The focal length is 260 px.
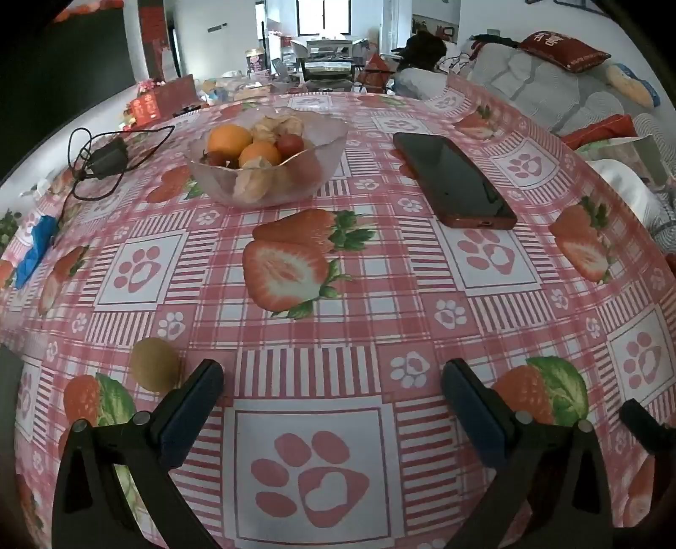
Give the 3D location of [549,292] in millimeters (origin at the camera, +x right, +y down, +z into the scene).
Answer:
(154, 3, 135)

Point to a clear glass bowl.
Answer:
(321,169)

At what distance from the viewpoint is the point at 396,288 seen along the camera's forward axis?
139 mm

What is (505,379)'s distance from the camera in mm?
106

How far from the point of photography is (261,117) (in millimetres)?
186

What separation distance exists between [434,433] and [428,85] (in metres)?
2.007

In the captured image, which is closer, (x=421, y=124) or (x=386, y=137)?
(x=386, y=137)

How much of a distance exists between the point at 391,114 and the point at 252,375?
39.6cm

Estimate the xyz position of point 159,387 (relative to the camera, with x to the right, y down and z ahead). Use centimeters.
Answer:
(-7.9, 4.6, 9.4)

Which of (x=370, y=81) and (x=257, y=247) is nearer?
(x=257, y=247)

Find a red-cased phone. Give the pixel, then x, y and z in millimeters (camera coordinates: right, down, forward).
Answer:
(454, 178), at (109, -97, 196)

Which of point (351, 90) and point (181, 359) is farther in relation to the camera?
point (351, 90)

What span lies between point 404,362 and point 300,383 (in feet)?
0.160

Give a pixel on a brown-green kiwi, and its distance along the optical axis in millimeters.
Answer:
(154,364), 93 millimeters

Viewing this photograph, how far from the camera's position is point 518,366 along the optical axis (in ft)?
0.357

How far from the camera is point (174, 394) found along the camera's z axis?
0.075m

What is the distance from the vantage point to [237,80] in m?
0.651

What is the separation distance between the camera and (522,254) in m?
0.156

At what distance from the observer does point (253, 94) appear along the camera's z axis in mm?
607

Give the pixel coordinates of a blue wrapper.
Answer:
(36, 249)

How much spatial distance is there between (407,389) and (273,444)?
63 mm
